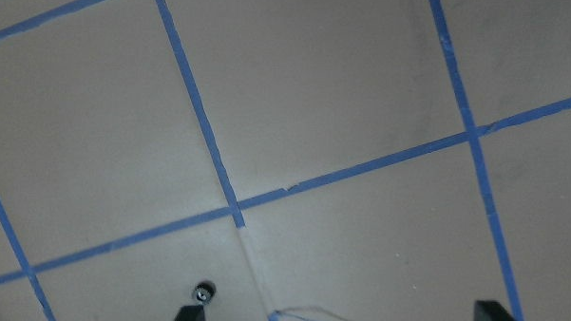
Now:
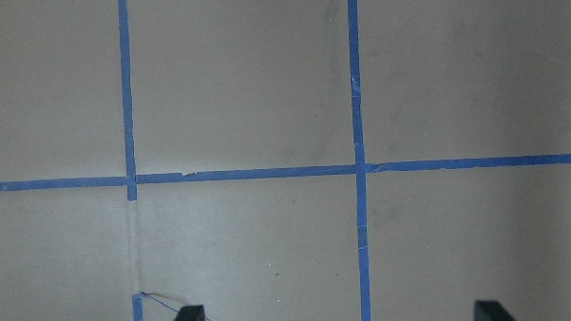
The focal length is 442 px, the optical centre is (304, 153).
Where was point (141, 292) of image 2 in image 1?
[275, 311]
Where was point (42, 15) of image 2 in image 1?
[92, 64]
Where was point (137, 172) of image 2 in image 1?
[238, 198]
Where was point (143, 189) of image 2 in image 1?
[249, 213]
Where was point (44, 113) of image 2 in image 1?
[127, 164]
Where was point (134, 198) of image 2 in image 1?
[242, 224]
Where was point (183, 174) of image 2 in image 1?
[285, 188]
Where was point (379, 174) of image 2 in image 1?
[494, 134]
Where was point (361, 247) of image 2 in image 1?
[490, 215]
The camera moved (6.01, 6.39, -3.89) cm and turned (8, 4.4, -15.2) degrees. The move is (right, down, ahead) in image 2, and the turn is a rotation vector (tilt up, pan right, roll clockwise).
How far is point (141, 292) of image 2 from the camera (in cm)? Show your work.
Same point in image 1: (275, 311)
Lens distortion: small
With the camera's turn undone = (275, 311) rotated by (-8, -4.4, 15.2) degrees = (186, 367)
Parallax in y = 367 - 292 = 75 px
Pixels from centre = 367 - 153 = 214 px
Depth = (focal length · move down - pixels from centre · move ahead) / parallax = (442 · 6.39 - 214 · (-3.89)) / 75 = (2824.38 - (-832.46)) / 75 = 3656.84 / 75 = 48.8 cm
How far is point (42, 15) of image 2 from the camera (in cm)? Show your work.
Same point in image 1: (92, 64)
Lens distortion: small
With the camera's turn undone = (92, 64) rotated by (-8, -4.4, 15.2) degrees = (79, 67)
Parallax in y = 67 - 15 = 52 px
Pixels from centre = 67 - 153 = -86 px
Depth = (focal length · move down - pixels from centre · move ahead) / parallax = (442 · 6.39 - (-86) · (-3.89)) / 52 = (2824.38 - 334.54) / 52 = 2489.84 / 52 = 47.9 cm
